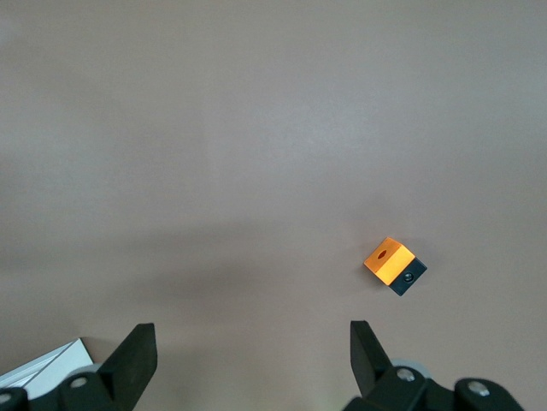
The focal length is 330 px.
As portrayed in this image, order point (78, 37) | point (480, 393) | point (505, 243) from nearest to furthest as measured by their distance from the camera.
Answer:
1. point (480, 393)
2. point (78, 37)
3. point (505, 243)

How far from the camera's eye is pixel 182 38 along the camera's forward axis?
1.979 feet

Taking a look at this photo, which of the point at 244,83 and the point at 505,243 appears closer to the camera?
the point at 244,83

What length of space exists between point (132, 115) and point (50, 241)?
11.54 inches

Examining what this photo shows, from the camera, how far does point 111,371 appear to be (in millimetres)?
116

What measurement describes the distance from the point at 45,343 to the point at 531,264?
99.4 centimetres

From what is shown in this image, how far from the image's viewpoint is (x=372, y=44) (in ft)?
2.001

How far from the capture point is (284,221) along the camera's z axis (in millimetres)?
644

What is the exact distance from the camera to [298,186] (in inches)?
25.08

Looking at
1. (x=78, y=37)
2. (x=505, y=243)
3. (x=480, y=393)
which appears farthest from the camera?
(x=505, y=243)

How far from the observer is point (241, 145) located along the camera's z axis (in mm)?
627

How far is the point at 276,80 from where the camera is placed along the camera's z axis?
61.4 centimetres

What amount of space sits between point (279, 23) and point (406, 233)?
0.465 metres

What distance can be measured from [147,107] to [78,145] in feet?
0.497

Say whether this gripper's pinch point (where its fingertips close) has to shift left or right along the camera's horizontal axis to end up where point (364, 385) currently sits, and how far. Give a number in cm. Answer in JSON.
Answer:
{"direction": "right", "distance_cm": 4.6}

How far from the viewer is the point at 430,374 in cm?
68.4

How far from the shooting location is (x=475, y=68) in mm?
618

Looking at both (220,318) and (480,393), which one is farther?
(220,318)

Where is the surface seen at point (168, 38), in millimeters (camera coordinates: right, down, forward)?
(-196, -308, 603)

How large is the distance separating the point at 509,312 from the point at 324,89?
58.7 cm

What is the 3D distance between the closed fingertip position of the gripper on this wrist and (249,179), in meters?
0.485

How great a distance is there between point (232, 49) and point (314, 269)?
0.445m

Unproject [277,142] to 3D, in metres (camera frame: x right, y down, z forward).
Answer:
(0.003, -0.121, 0.627)

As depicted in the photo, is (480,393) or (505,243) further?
(505,243)

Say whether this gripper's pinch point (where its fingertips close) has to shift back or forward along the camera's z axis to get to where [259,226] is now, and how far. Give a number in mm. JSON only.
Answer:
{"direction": "forward", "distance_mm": 480}

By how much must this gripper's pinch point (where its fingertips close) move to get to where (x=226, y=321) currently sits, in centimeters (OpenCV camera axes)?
(-8.7, 17.1, 50.0)

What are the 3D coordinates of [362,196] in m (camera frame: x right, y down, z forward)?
(0.169, -0.020, 0.641)
